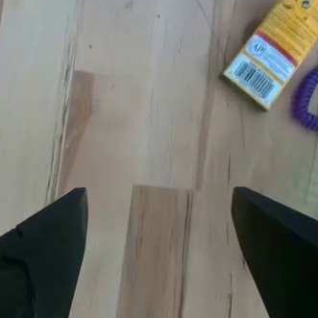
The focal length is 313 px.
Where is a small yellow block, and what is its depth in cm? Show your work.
Location: (287, 30)
Endpoints: (267, 15), (311, 50)
Apparent size = sqrt((311 - 267)^2 + (50 - 15)^2) = 56 px
Physical size ≈ 3.5 cm
Distance = focal length * physical size / apparent size = 313 * 3.5 / 56 = 19.6 cm
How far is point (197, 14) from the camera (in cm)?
19.5
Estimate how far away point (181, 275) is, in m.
0.197
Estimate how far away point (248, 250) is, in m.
0.093
